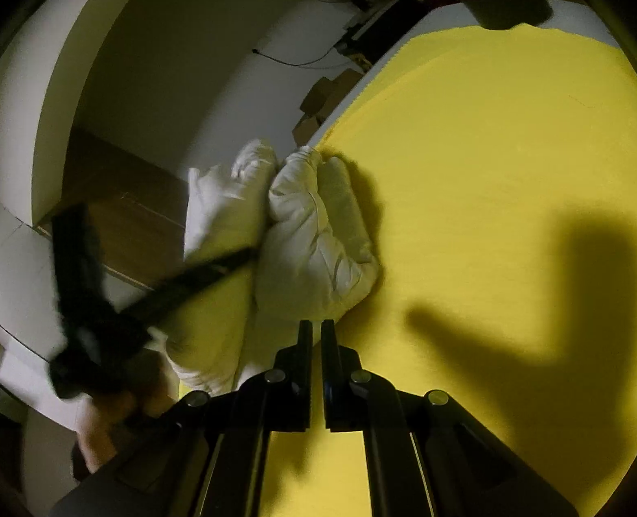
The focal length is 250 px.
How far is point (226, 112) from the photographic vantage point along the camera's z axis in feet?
4.96

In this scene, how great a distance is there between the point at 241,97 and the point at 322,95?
59.4 centimetres

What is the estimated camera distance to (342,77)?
1.22m

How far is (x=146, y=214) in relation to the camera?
122.5cm

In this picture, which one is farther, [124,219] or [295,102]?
[295,102]

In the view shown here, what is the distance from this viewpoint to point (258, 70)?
4.439 feet

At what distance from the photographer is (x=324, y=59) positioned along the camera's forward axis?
4.481 feet

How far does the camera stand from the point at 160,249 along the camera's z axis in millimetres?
1147

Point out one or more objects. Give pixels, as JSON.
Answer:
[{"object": "yellow sheet", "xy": [499, 178]}, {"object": "white padded jacket", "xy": [316, 239]}]

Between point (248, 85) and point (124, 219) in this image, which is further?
point (248, 85)

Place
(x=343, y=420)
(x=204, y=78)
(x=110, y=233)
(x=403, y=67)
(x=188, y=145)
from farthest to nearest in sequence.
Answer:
(x=188, y=145) → (x=204, y=78) → (x=110, y=233) → (x=403, y=67) → (x=343, y=420)

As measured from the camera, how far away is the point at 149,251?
108.5cm

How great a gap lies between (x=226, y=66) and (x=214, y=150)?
0.67 m

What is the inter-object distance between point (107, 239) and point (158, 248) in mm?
301

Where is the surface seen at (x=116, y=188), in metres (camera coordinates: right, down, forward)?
(-1.278, -0.453, 1.159)

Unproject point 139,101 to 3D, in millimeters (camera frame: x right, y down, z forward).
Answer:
(-1347, -1210, 1244)

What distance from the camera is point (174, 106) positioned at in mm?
1373

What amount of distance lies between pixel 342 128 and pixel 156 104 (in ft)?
5.75
